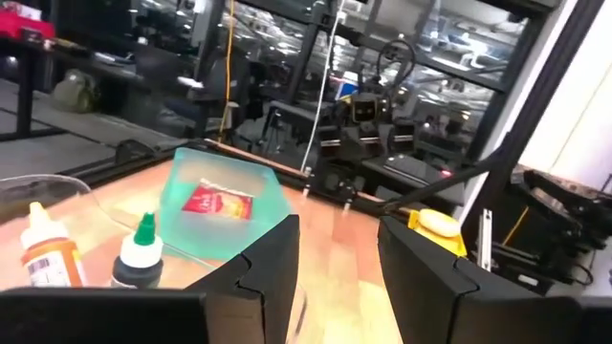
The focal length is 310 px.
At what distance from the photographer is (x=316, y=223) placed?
0.64 meters

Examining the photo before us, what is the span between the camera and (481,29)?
329.4 centimetres

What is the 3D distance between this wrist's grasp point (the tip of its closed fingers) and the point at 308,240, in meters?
0.45

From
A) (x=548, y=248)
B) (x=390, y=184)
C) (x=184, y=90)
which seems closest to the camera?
(x=548, y=248)

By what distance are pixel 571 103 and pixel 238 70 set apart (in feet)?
10.36

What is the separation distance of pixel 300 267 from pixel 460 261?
409 millimetres

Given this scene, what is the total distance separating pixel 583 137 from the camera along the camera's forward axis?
9.481 feet

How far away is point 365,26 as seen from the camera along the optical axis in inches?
130.39

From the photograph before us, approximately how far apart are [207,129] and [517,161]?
2.81 m

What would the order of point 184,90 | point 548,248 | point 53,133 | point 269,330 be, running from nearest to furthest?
point 269,330
point 548,248
point 184,90
point 53,133

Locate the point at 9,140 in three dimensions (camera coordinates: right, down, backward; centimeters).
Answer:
(-222.9, -25.6, -228.0)

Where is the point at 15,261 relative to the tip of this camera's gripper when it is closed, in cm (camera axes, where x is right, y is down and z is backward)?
(-29.8, 6.5, -19.1)

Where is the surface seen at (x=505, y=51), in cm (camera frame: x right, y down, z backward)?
(214.6, -135.8, -334.5)

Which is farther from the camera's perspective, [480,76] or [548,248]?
[480,76]

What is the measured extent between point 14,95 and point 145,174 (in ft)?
12.63

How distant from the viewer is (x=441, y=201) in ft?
3.26

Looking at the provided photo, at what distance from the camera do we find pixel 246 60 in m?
3.23

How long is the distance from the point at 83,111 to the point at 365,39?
346.6cm

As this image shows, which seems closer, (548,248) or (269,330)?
(269,330)

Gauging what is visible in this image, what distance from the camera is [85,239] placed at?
362 millimetres

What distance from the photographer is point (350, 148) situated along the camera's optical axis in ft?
1.94

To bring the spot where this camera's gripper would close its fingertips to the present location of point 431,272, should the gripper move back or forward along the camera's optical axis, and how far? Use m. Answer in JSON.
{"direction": "back", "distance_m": 0.043}

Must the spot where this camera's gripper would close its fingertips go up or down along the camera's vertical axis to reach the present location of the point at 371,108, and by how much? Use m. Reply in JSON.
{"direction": "up", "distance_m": 0.149}

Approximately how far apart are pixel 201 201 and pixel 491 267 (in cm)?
65.5

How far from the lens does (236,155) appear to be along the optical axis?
0.83m

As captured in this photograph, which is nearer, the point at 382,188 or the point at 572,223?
the point at 572,223

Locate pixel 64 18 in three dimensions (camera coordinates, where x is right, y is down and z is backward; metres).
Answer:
(-2.602, -1.671, -3.262)
